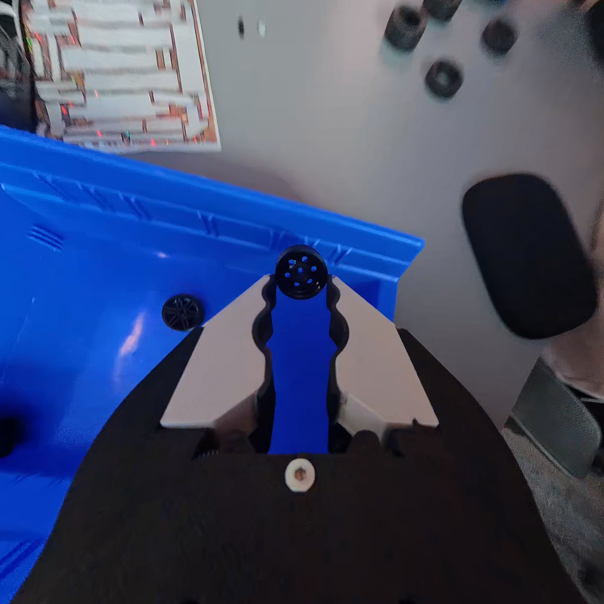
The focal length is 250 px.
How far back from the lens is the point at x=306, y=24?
29.3 cm
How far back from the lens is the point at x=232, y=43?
27.3 cm
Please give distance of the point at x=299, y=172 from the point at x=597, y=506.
169.6 cm
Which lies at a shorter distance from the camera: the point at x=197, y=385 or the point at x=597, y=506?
the point at x=197, y=385
